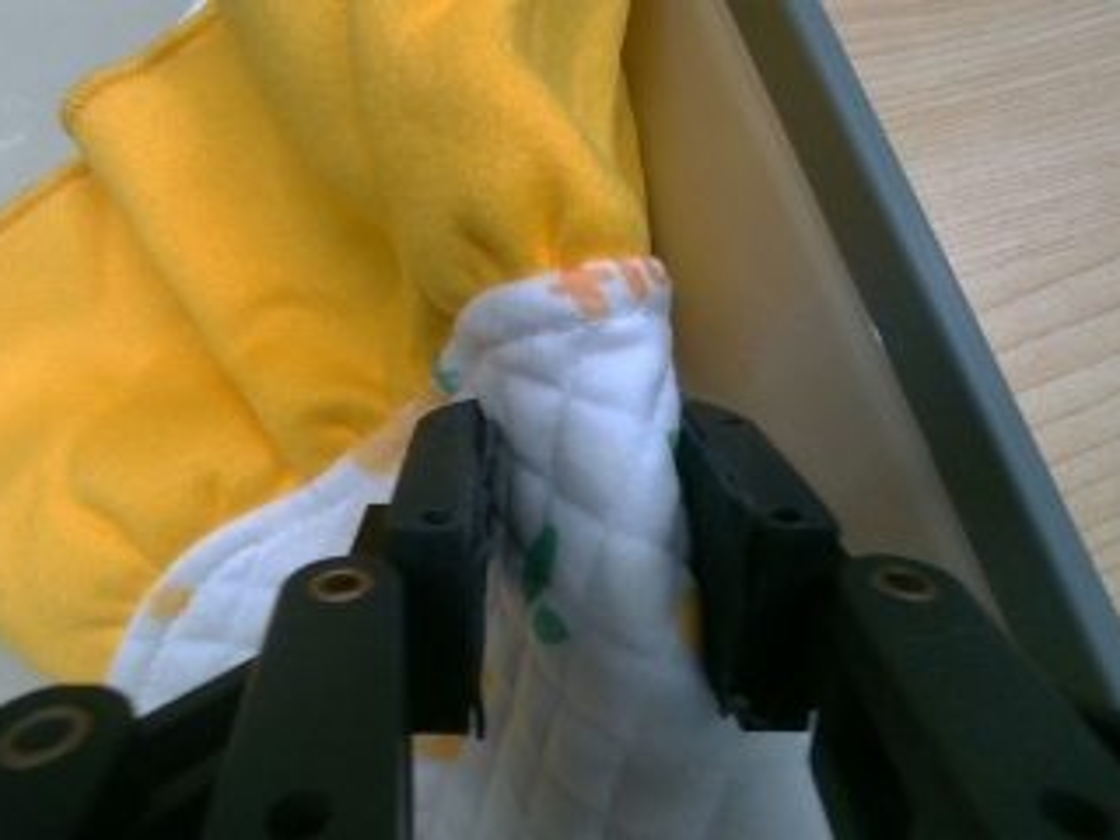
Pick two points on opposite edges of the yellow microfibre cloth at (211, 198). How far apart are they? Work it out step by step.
Physical size ≈ 7.2 cm
Edges: (111, 70), (383, 418)
Size in the image = √((383 − 111)² + (418 − 70)²) = 442 px
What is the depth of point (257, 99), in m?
0.121
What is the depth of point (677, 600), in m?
0.084
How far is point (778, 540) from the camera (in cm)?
7.2
